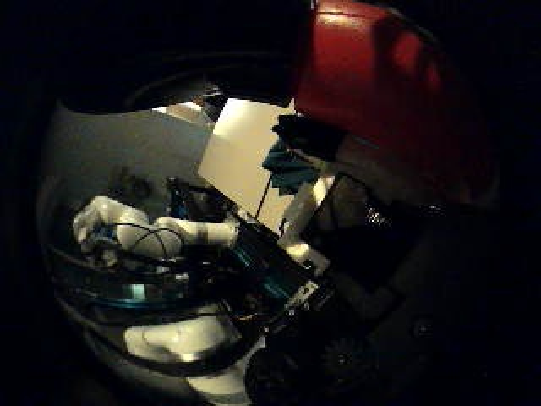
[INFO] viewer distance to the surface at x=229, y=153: 64.2 centimetres
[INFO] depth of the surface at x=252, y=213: 42.3 centimetres
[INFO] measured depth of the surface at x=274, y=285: 38.0 centimetres
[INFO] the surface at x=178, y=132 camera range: 146.8 centimetres
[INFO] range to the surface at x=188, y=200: 76.8 centimetres
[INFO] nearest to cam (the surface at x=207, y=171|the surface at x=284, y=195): The surface at x=284, y=195
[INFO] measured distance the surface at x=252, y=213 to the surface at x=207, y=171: 59.9 centimetres
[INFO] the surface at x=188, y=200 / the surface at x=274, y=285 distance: 73.3 centimetres
